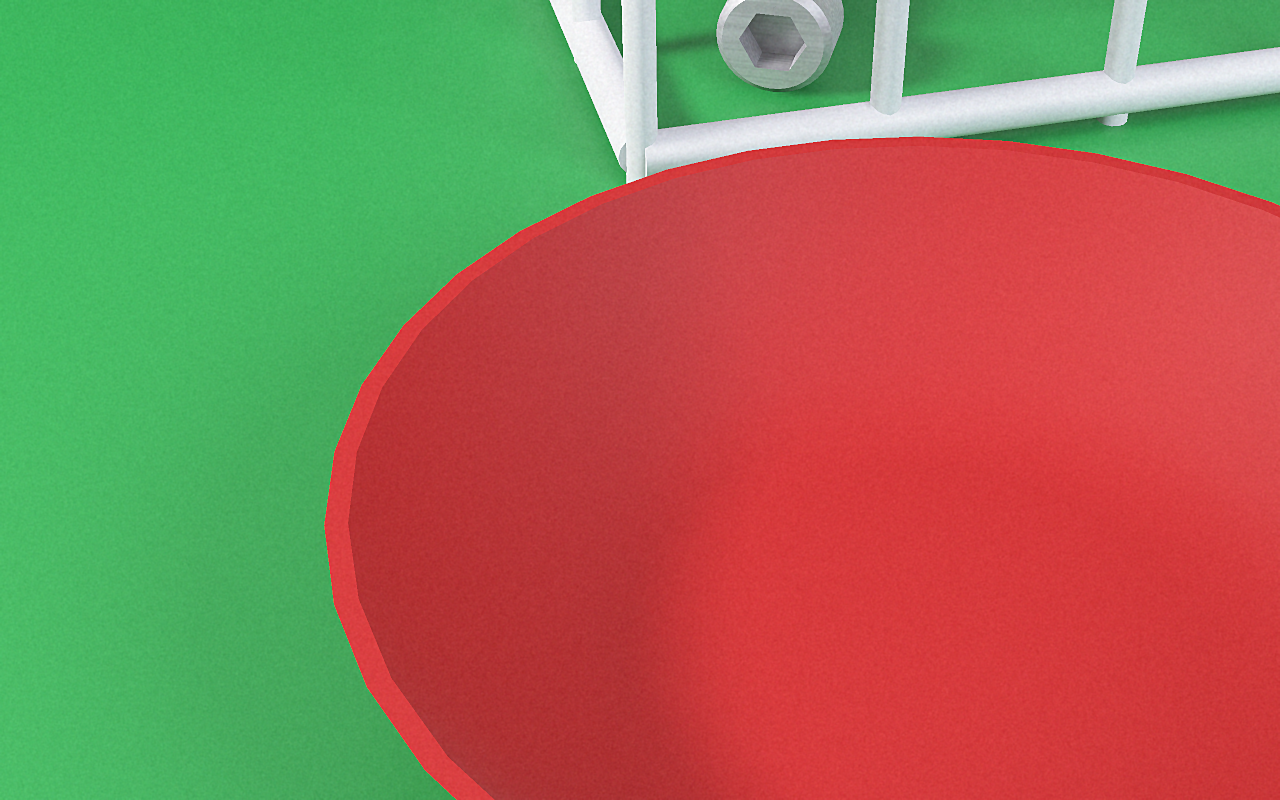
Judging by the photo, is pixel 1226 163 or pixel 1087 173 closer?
pixel 1087 173

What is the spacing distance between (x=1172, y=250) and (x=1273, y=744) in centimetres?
8.6

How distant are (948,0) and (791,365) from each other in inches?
6.26

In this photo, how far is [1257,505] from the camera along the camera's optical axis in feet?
0.89

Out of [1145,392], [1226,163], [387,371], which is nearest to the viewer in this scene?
[387,371]

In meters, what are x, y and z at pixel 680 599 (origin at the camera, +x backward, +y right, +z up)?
(-0.264, 0.006, -0.029)

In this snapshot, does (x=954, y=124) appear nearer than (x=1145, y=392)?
No

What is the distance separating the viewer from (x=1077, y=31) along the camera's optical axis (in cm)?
40.8

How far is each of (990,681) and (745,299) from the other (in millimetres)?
79

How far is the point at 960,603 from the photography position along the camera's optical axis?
0.861 feet

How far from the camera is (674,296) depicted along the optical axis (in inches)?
11.56

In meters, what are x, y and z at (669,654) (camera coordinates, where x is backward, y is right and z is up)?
(-0.256, 0.004, -0.036)

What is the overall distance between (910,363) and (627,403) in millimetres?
48

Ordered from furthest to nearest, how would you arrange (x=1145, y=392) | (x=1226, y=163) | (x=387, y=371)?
(x=1226, y=163) → (x=1145, y=392) → (x=387, y=371)

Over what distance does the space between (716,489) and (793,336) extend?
0.103 ft

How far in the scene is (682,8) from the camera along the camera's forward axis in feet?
1.38

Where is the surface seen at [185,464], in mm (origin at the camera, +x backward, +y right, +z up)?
(-296, -74, -10)

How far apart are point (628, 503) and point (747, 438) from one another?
0.082 feet

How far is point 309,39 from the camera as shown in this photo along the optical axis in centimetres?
41.2

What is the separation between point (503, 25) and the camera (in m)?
0.41

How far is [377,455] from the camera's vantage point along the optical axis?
0.806 ft

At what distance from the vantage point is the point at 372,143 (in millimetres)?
375
